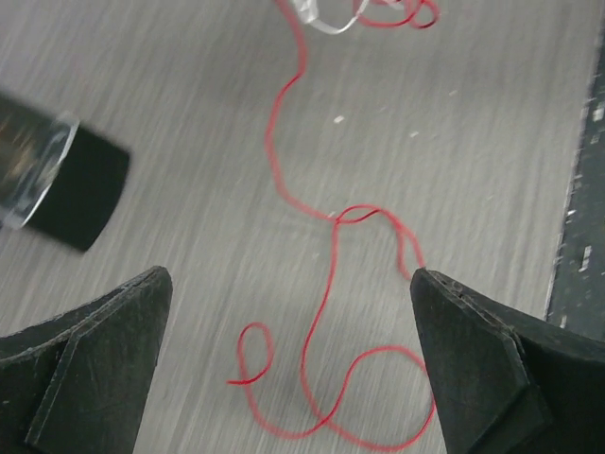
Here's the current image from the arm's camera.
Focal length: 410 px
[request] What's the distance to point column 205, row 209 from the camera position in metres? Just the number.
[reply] 0.325
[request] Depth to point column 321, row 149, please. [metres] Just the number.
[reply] 0.332
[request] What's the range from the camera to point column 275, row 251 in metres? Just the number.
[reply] 0.315
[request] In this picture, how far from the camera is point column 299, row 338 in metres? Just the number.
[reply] 0.300
